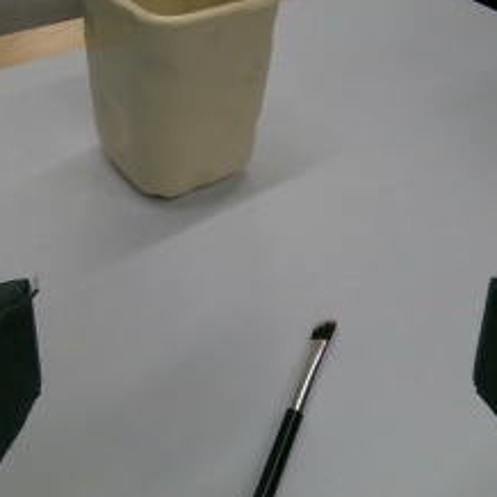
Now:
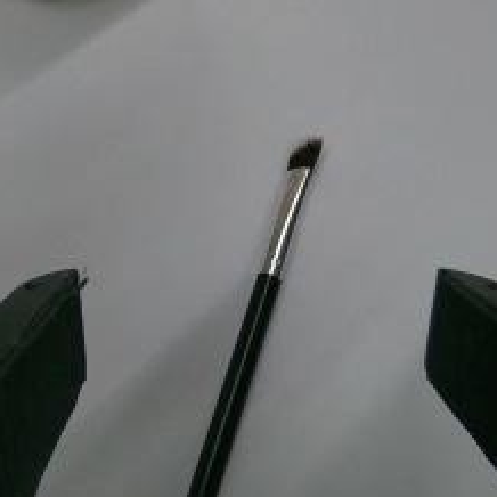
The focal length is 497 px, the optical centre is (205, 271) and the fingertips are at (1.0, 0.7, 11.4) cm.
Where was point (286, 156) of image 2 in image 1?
[310, 329]
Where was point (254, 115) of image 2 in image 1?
[289, 299]
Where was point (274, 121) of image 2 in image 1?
[304, 305]
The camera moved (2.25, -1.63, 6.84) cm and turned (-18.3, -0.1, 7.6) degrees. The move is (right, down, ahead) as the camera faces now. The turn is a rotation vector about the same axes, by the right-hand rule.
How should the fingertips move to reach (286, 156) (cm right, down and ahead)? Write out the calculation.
In image 1: (310, 329)
Lens distortion: small
Corrected for the turn = (310, 329) rotated by (18.3, 0.1, -7.6) degrees = (309, 154)
Parallax in x = 309 - 286 = 23 px
Pixels from centre = 309 - 205 = 104 px
Depth = (focal length * move right - pixels from centre * move ahead) / parallax = (497 * 2.25 - 104 * 6.84) / 23 = (1118.25 - 711.36) / 23 = 406.89 / 23 = 17.7 cm
Right of the camera = (x - centre x) * depth / focal length = (286 - 205) * 17.7 / 497 = 2.9 cm
Down from the camera = (y - centre y) * depth / focal length = (156 - 271) * 17.7 / 497 = -4.1 cm
Offset = (right, down, depth) - fingertips = (2.9, -4.1, 17.7) - (1.0, 0.7, 11.4) = (1.9, -4.8, 6.3) cm
Between the fingers? no
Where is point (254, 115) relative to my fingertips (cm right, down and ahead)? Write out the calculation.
In image 1: (289, 299)
Lens distortion: small
Corrected for the turn = (289, 299) rotated by (18.3, 0.1, -7.6) degrees = (285, 125)
Parallax in x = 285 - 254 = 31 px
Pixels from centre = 285 - 205 = 80 px
Depth = (focal length * move right - pixels from centre * move ahead) / parallax = (497 * 2.25 - 80 * 6.84) / 31 = (1118.25 - 547.2) / 31 = 571.05 / 31 = 18.4 cm
Right of the camera = (x - centre x) * depth / focal length = (254 - 205) * 18.4 / 497 = 1.8 cm
Down from the camera = (y - centre y) * depth / focal length = (115 - 271) * 18.4 / 497 = -5.8 cm
Offset = (right, down, depth) - fingertips = (1.8, -5.8, 18.4) - (1.0, 0.7, 11.4) = (0.8, -6.5, 7.0) cm
Between the fingers? no
